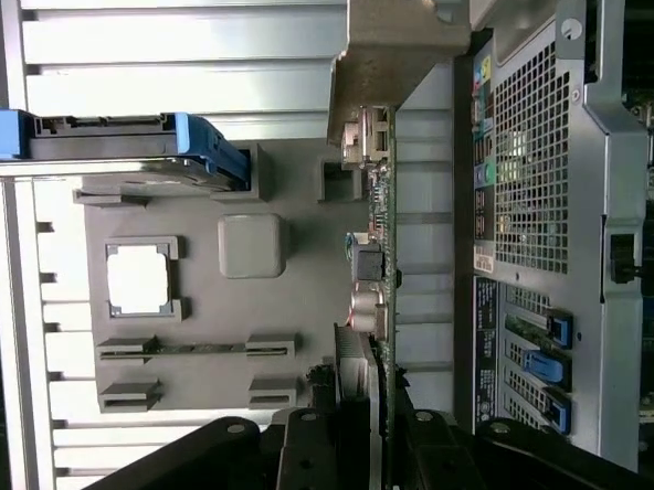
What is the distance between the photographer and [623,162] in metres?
0.170

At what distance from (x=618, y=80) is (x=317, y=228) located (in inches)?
8.24

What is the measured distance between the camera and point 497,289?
0.327m

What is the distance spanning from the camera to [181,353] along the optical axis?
1.030ft

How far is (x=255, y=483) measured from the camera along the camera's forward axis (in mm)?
98

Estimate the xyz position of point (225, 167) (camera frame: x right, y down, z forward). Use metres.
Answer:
(-0.054, -0.042, 0.235)

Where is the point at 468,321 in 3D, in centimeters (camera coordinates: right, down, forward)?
(10.8, 5.9, 32.8)

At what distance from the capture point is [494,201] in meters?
0.288

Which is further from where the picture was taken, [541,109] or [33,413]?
[33,413]

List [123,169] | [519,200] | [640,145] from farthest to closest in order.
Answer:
[519,200], [123,169], [640,145]

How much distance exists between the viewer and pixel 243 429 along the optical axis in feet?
0.326

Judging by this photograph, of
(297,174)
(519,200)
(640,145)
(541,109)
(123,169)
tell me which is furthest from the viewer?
(297,174)

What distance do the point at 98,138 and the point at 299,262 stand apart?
0.180 m

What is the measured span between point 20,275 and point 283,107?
0.247 metres

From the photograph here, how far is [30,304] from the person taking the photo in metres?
0.346

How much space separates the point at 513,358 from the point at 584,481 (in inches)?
9.69

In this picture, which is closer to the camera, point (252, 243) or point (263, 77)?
point (252, 243)

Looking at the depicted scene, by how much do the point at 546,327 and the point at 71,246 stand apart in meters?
0.342

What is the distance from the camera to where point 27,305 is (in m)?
0.346

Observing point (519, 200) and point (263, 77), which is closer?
point (519, 200)

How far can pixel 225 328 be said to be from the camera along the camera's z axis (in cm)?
33.9

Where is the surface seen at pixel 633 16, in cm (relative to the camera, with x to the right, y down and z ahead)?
(21.9, -16.4, 31.0)

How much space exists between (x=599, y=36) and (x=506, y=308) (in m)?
0.190
